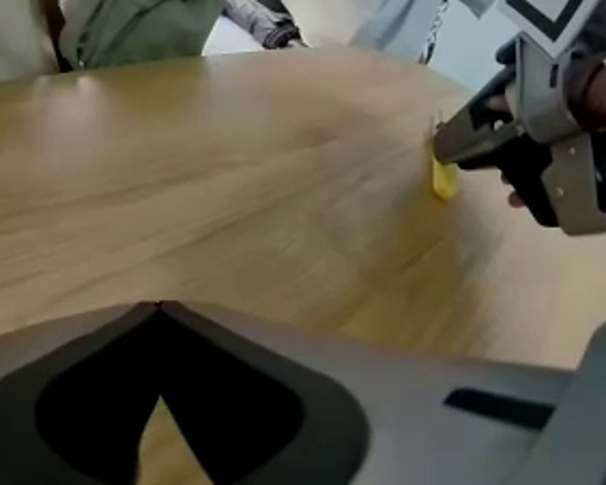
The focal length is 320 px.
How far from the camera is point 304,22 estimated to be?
602 mm

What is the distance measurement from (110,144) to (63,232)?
7.8 centimetres

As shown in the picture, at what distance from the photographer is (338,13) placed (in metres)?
0.519

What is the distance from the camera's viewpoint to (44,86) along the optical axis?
0.608 feet

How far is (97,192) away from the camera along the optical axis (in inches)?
6.25

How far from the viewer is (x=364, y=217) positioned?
234 mm

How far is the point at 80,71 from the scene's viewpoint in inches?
8.44

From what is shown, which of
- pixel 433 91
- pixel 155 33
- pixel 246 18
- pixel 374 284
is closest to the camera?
pixel 374 284

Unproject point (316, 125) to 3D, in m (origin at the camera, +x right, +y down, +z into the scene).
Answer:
(0.016, -0.100, 0.285)

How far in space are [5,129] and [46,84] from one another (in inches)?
2.79

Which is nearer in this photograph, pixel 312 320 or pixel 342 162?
pixel 312 320

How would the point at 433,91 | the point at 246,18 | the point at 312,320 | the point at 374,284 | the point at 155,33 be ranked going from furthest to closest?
the point at 246,18 → the point at 433,91 → the point at 155,33 → the point at 374,284 → the point at 312,320

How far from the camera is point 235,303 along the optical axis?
0.528 feet

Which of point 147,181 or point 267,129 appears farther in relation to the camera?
point 267,129

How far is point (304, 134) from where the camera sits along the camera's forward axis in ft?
0.882

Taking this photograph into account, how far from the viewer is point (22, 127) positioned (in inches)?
6.12

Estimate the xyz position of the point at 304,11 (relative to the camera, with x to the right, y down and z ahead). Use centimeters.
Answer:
(3.9, -46.4, 59.0)

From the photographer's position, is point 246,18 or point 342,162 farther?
point 246,18

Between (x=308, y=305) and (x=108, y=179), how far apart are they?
0.134m

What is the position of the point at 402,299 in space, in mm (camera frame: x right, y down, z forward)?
(58, 33, 206)

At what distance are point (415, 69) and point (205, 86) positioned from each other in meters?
0.375

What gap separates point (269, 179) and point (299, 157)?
39 millimetres

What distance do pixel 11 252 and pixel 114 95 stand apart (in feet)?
0.533
